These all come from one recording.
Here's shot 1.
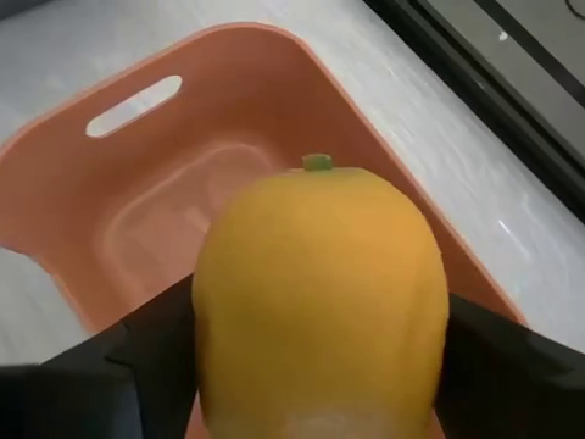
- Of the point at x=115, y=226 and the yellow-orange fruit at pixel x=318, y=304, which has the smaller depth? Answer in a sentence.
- In the comparison between the point at x=115, y=226 and the yellow-orange fruit at pixel x=318, y=304, the closer to the camera is the yellow-orange fruit at pixel x=318, y=304.
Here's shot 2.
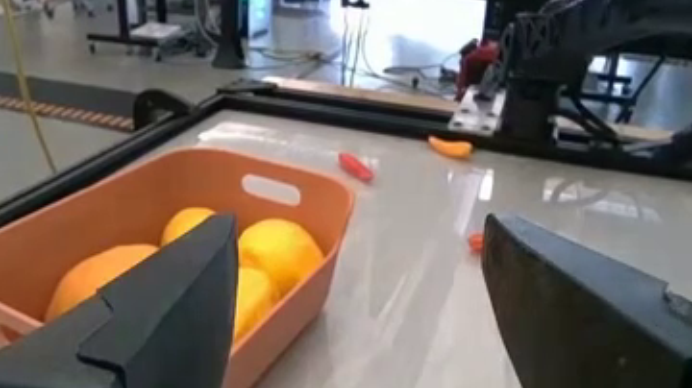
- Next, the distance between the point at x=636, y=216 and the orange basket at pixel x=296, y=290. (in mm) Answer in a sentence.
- The vector from the point at x=636, y=216 to the orange basket at pixel x=296, y=290 has a length of 363 mm.
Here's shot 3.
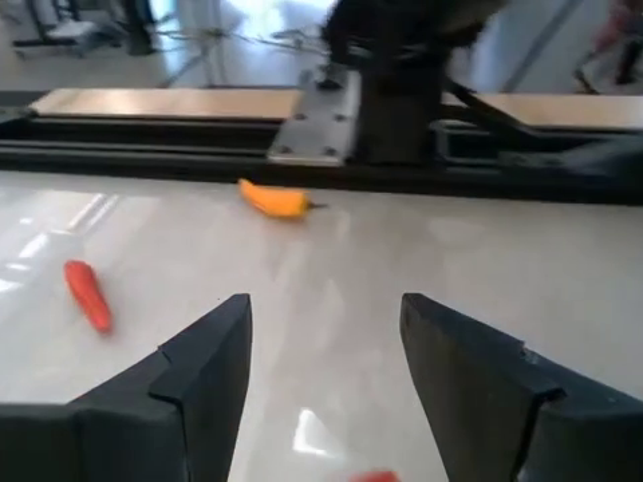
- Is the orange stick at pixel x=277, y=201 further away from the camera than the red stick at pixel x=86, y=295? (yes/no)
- Yes.
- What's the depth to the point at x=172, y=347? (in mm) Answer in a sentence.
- Measured from the camera, the point at x=172, y=347 is 74 mm away.
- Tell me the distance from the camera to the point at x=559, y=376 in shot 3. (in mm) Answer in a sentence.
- The scene depth at the point at x=559, y=376 in shot 3 is 67 mm.
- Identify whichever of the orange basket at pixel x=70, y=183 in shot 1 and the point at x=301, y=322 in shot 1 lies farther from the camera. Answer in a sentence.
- Between the point at x=301, y=322 in shot 1 and the orange basket at pixel x=70, y=183 in shot 1, the one that lies farther from the camera is the orange basket at pixel x=70, y=183 in shot 1.
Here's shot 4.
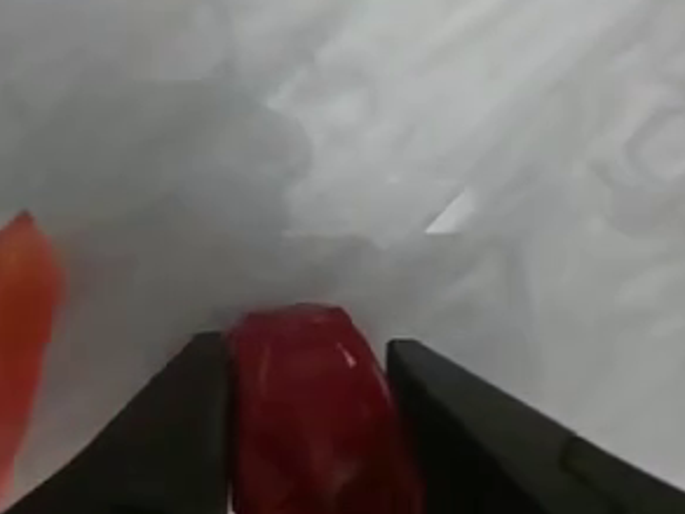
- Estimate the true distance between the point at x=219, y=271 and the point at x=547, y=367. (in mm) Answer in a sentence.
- In the real scene, the point at x=219, y=271 and the point at x=547, y=367 are separated by 51 mm, point to point.
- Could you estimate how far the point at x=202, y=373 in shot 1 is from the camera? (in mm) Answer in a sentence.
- Looking through the camera, the point at x=202, y=373 in shot 1 is about 81 mm away.
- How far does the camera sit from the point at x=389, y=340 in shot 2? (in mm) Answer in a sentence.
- The depth of the point at x=389, y=340 in shot 2 is 392 mm.
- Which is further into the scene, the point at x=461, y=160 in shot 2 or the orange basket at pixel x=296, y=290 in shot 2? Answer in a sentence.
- Given the point at x=461, y=160 in shot 2 and the orange basket at pixel x=296, y=290 in shot 2, the farther one from the lens is the point at x=461, y=160 in shot 2.
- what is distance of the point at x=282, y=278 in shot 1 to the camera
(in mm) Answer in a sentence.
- Along the camera's viewing axis, the point at x=282, y=278 in shot 1 is 71 mm out.
